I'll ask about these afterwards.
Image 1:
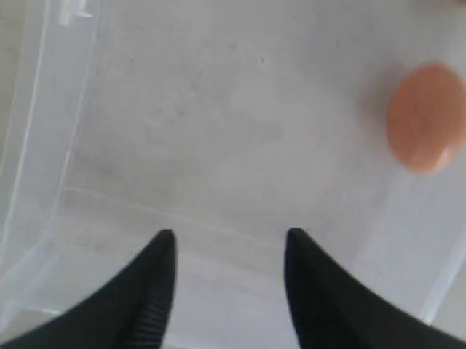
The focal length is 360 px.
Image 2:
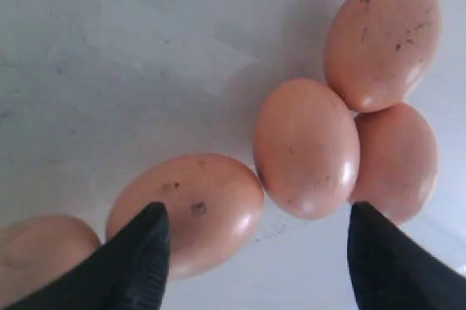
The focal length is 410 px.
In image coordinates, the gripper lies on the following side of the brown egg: left.
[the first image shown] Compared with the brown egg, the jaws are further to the left in the image.
